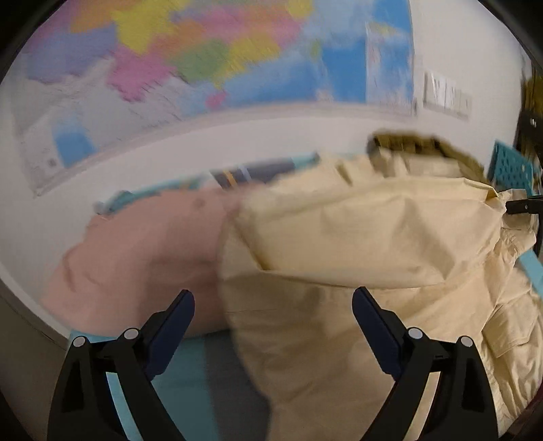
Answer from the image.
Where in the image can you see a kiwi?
not in frame
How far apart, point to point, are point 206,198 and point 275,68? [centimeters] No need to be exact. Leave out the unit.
24
